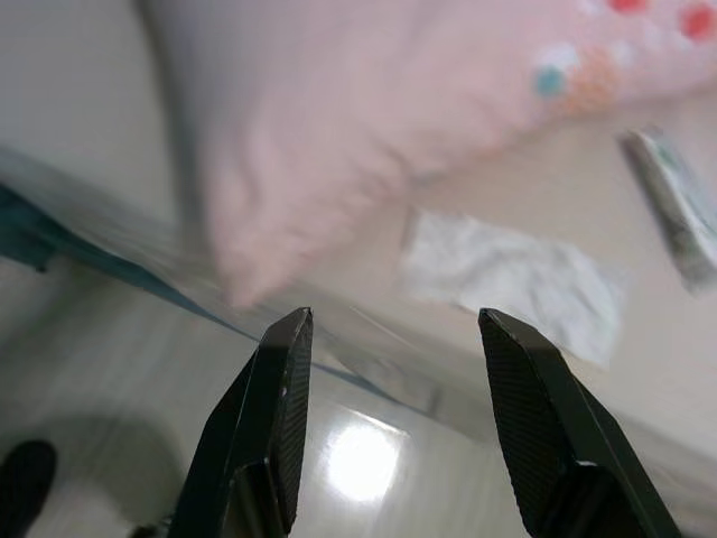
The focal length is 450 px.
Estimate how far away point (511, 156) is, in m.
0.429
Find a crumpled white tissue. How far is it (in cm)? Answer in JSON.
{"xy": [510, 279], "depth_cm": 39.2}
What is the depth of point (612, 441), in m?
0.070
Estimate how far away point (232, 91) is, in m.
0.306
